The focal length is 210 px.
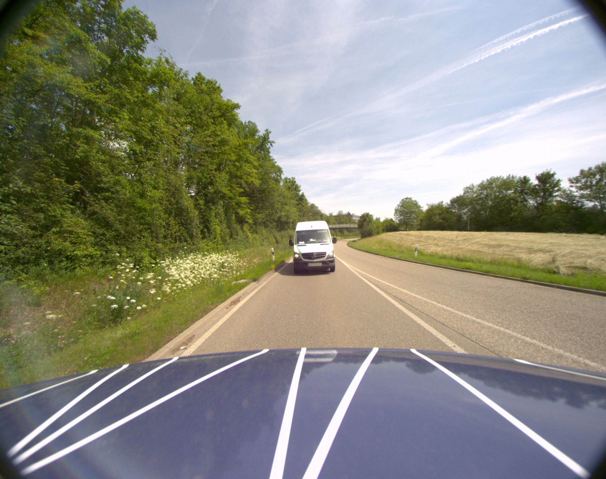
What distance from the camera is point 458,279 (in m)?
8.40

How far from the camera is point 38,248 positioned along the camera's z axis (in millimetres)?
5219

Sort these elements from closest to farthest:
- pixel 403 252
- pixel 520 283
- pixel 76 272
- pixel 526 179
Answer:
1. pixel 76 272
2. pixel 520 283
3. pixel 403 252
4. pixel 526 179

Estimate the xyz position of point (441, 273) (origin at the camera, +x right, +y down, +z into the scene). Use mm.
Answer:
(6295, 1437, 9787)

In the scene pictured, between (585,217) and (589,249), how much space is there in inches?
1218

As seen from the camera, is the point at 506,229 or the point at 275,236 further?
the point at 506,229

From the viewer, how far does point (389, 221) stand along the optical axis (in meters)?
66.1

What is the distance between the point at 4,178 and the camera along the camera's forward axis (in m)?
4.96

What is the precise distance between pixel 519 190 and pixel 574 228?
12.9 metres

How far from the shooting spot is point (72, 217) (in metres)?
6.44

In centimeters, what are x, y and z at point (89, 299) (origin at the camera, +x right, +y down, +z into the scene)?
(-522, 141, 517)

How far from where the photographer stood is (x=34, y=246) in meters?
5.35

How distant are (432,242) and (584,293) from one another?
1780cm

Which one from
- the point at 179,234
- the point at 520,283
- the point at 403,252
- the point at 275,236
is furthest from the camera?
the point at 275,236

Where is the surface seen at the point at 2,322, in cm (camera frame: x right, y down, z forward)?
(-564, 150, 398)

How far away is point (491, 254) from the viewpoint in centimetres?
1359

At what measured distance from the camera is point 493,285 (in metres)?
7.30

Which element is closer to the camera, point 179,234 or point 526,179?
point 179,234

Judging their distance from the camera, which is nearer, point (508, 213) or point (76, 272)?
point (76, 272)

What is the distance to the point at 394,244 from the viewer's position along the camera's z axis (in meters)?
25.0

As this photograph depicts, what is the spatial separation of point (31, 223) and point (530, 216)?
183 ft

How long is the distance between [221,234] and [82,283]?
352 inches

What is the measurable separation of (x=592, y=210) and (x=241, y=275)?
4675 centimetres
